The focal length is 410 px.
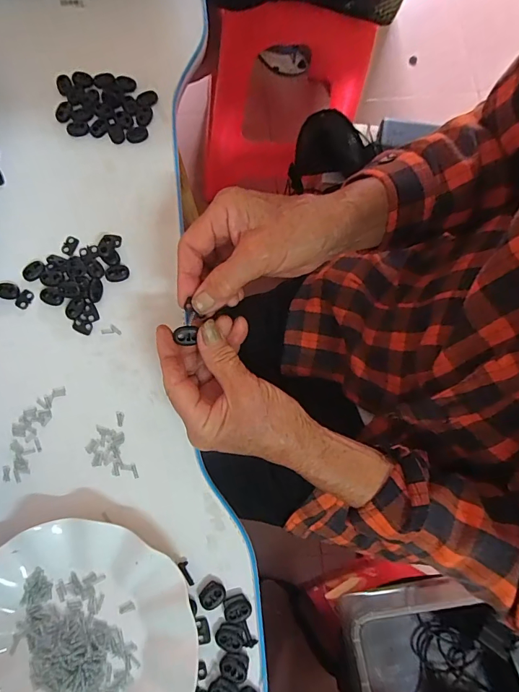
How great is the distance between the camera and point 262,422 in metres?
0.282

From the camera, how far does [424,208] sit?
0.344 metres

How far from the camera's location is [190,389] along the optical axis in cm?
28.6

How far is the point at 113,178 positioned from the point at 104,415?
0.232 metres

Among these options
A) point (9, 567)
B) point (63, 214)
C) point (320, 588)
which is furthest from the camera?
point (320, 588)

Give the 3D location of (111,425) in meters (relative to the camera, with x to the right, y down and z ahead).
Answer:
(-0.129, 0.070, 0.329)

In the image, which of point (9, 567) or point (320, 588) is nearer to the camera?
point (9, 567)

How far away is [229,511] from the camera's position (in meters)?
0.326

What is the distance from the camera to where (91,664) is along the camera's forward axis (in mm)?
275

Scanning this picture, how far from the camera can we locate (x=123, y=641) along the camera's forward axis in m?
0.284

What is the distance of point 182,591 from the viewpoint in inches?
11.13

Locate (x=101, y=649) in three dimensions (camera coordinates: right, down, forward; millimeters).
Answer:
(-122, 234, 280)

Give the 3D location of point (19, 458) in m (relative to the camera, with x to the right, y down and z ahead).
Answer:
(-0.205, 0.096, 0.313)

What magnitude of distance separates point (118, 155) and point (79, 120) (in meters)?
0.052

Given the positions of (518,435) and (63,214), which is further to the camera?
(63,214)

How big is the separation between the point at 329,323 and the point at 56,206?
30.7 cm

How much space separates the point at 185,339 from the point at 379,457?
0.176 meters

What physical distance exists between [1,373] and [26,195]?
6.98 inches

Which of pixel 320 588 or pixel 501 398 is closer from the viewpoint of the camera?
pixel 501 398

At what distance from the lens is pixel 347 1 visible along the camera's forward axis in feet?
2.291

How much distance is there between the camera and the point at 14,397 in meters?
0.328

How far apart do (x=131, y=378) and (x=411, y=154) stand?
0.290 m

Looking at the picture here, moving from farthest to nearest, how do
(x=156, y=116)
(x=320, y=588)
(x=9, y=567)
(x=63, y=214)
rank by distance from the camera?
(x=320, y=588), (x=156, y=116), (x=63, y=214), (x=9, y=567)
